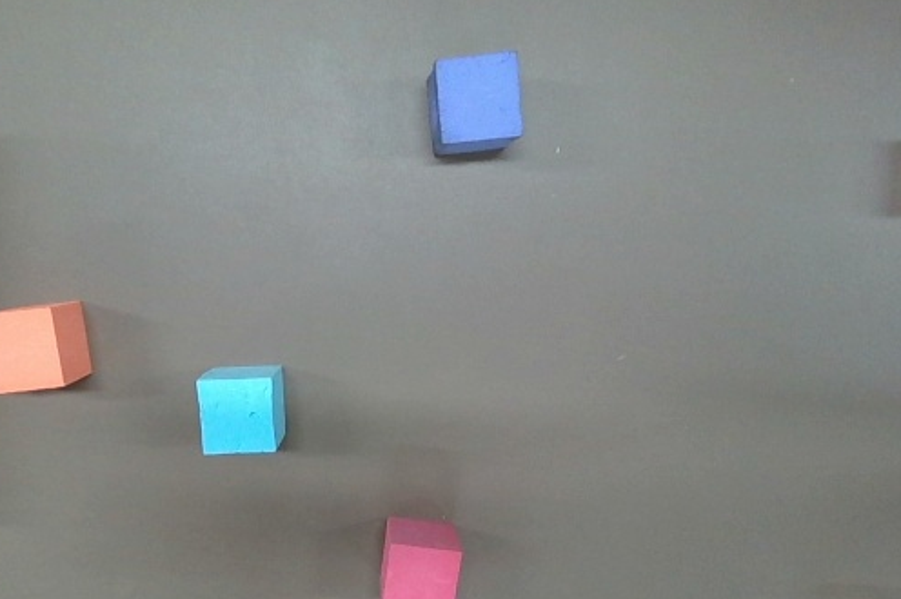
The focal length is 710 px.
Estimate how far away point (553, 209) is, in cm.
57.2
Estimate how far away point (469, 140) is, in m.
0.509
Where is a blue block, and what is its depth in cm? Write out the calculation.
Position in the image: (473, 91)
Edges: (430, 109), (520, 98)
Apparent size = √((520 − 430)² + (109 − 98)²) = 91 px
Real size ≈ 6.4 cm
Distance = focal length × real size / apparent size = 710 × 6.4 / 91 = 49.9 cm
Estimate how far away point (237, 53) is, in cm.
55.2
